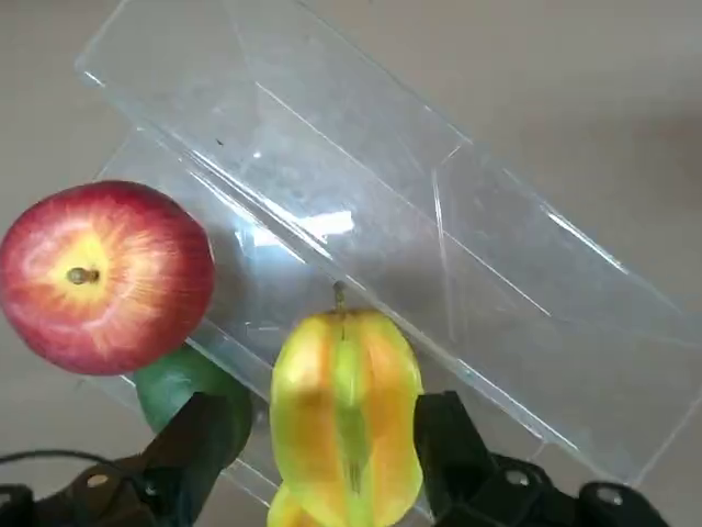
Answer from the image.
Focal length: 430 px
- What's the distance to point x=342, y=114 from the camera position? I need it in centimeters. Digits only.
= 31.5
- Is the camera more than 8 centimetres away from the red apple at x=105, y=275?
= Yep
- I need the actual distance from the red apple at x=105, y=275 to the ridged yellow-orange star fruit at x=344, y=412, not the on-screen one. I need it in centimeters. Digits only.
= 10.5
